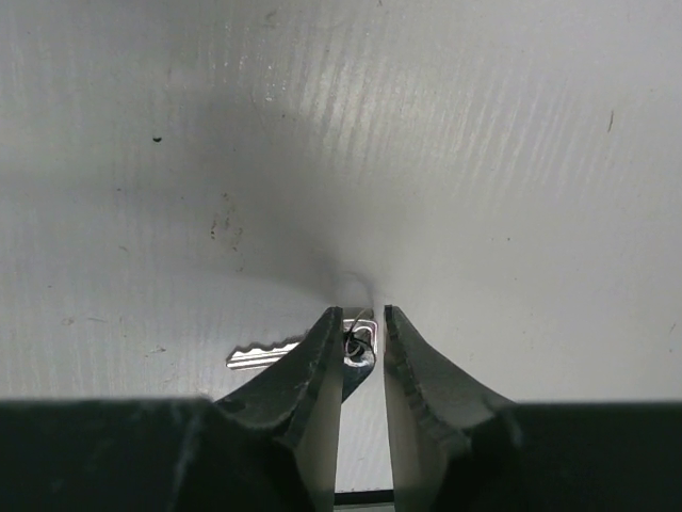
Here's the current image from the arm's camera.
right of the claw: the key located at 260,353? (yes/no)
no
